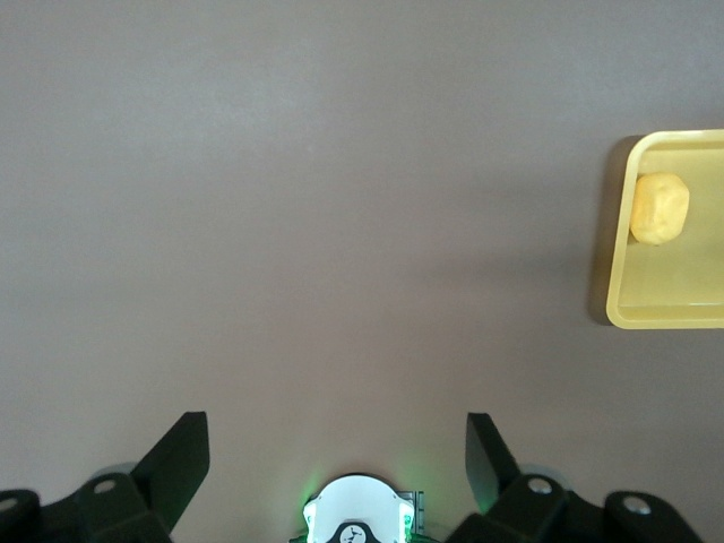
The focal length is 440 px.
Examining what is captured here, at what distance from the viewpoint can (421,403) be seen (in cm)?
66.0

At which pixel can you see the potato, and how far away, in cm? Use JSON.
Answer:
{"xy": [658, 208], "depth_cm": 52.8}

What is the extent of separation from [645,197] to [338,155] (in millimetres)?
385

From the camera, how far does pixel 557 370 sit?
0.633m

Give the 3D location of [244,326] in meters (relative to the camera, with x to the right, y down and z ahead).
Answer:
(-0.177, 0.073, 0.642)

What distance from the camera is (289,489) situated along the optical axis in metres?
0.718

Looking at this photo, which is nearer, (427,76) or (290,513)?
(427,76)

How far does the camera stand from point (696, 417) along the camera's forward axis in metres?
0.640

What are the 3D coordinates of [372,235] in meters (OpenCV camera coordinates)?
(0.010, -0.055, 0.594)

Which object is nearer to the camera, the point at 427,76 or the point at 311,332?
the point at 427,76

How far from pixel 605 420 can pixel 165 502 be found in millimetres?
690

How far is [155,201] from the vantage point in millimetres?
597

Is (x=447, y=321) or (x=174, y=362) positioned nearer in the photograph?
(x=447, y=321)

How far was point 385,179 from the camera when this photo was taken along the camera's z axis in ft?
1.879

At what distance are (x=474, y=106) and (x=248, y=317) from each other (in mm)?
419

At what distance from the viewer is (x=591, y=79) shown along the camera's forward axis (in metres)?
0.525

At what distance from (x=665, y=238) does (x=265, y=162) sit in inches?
20.27

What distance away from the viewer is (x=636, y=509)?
93mm
